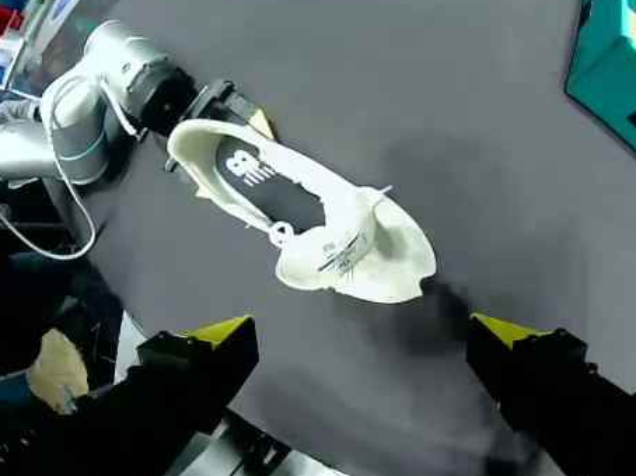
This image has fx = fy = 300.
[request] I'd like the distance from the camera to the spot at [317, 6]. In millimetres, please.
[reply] About 323mm
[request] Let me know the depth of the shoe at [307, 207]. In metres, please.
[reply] About 0.309m
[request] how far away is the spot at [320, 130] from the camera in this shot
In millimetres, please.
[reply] About 331mm
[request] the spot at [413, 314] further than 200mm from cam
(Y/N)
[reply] Y
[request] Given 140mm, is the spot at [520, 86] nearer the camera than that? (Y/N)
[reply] N
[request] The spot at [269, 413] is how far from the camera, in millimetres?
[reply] About 374mm
